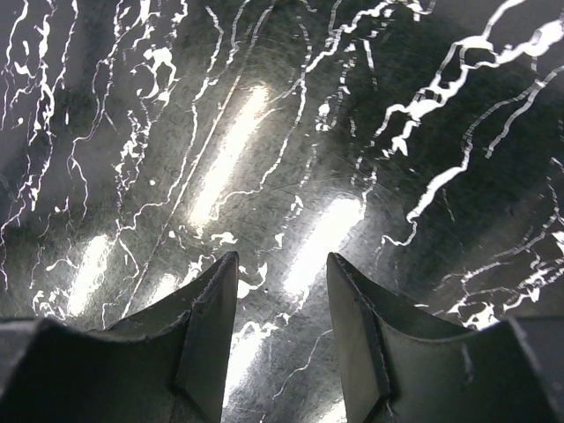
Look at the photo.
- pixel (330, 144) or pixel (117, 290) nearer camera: Pixel (330, 144)
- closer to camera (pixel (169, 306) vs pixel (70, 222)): Pixel (169, 306)
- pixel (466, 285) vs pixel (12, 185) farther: Pixel (12, 185)
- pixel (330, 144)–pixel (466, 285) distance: 13.9cm
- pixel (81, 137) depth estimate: 31.3cm
